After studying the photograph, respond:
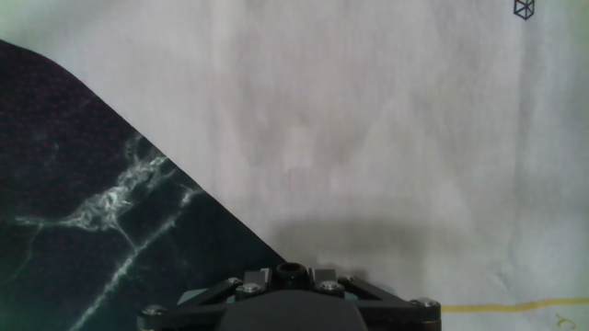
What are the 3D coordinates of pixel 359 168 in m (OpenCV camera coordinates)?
(0.047, 0.006, 0.310)

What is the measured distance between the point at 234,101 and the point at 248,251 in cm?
11.4

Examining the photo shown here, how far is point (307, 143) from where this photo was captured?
1.003 ft

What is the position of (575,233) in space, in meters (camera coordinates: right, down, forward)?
(0.215, 0.055, 0.323)

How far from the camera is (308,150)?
306 millimetres

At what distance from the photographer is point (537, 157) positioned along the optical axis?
0.31 meters

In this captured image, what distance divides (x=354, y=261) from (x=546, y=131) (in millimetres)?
171

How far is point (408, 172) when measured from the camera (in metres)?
0.31

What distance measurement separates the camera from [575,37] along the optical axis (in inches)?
11.62

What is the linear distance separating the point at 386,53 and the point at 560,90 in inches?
5.09

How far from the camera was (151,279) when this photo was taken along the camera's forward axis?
322 mm

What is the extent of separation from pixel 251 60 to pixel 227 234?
5.16 inches

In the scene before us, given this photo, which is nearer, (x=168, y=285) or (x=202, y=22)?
(x=202, y=22)

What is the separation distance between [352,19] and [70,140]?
21.9 cm

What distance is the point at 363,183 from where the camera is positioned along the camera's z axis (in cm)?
31.2

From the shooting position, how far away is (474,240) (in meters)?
0.32

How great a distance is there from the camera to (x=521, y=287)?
32.9cm

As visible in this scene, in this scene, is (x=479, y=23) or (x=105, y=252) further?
(x=105, y=252)

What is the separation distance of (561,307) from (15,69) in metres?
0.45

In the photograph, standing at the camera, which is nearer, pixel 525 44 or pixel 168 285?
pixel 525 44

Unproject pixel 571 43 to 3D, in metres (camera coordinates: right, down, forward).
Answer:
(0.195, -0.084, 0.296)
